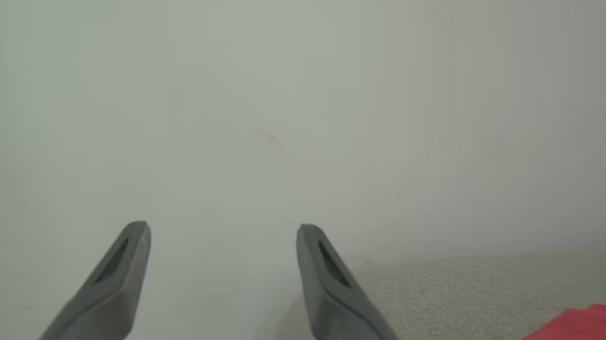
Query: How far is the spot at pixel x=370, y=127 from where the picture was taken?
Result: about 466 mm
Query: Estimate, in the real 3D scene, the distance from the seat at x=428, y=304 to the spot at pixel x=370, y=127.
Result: about 226 mm
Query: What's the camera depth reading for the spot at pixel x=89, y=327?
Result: about 64 mm
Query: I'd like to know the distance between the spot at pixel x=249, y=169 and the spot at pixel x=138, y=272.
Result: about 373 mm
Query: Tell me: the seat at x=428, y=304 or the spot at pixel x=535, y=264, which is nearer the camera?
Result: the seat at x=428, y=304
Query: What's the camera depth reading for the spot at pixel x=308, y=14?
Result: about 416 mm
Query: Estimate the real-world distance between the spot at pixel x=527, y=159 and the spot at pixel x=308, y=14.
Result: about 322 mm
